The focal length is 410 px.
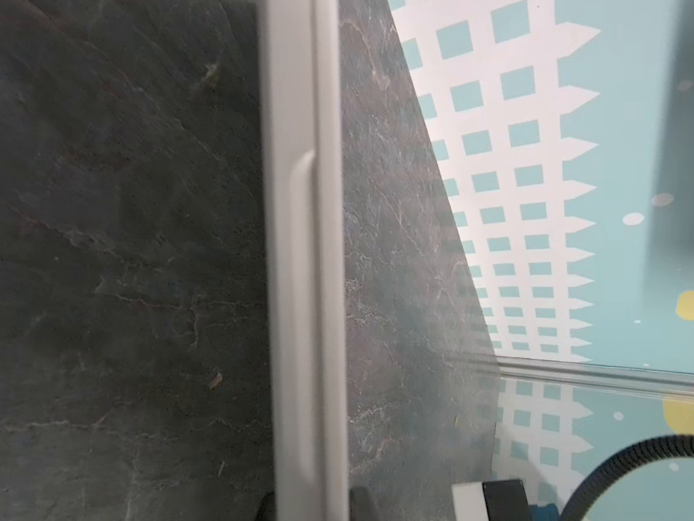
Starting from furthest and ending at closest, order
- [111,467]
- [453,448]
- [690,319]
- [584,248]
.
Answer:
[690,319], [584,248], [453,448], [111,467]

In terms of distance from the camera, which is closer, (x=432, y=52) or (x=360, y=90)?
(x=360, y=90)

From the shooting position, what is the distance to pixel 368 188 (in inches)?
13.08

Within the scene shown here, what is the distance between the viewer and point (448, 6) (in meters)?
0.405

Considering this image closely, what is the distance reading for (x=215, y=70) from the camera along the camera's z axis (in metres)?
0.191

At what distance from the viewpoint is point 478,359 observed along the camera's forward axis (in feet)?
2.264

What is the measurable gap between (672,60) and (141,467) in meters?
0.505

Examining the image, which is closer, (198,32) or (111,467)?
(111,467)

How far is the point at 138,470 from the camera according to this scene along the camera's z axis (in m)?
0.148

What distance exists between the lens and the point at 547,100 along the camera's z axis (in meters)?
0.455

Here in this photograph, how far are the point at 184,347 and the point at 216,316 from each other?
0.070 ft

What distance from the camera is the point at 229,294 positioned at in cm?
19.3

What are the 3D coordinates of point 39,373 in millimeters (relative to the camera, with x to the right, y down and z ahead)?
(-97, 33, 121)

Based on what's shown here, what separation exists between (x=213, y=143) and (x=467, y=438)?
1.852 ft

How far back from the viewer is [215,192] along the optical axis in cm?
18.8

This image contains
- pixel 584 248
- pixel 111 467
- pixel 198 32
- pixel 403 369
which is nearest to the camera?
pixel 111 467

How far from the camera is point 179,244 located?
0.555 ft

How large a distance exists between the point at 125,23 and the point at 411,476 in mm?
409

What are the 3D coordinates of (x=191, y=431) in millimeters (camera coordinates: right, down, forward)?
(-68, 69, 171)

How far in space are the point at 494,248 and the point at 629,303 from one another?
0.733 feet

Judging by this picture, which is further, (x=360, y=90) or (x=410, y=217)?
(x=410, y=217)

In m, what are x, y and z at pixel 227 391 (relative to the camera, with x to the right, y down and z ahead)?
(-0.057, 0.059, 0.190)

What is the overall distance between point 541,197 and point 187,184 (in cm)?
49.3
